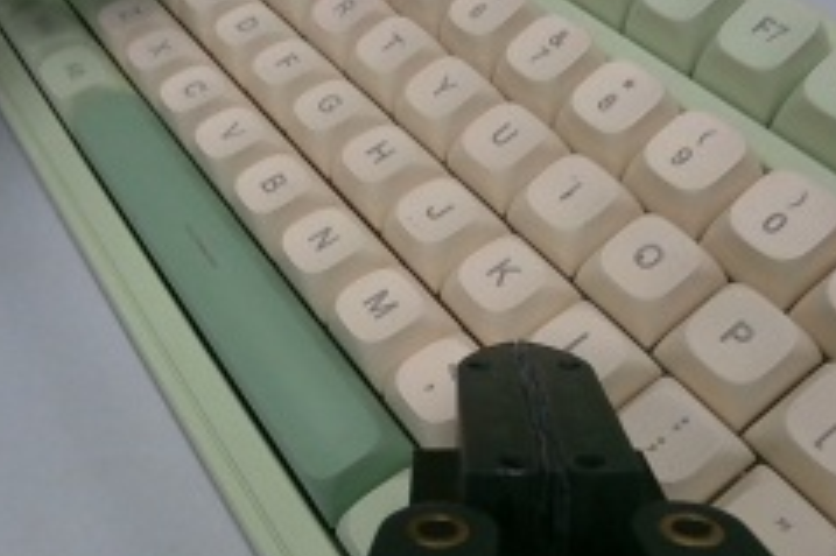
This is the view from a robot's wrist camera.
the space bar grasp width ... 0.017 m
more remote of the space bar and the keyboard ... the keyboard
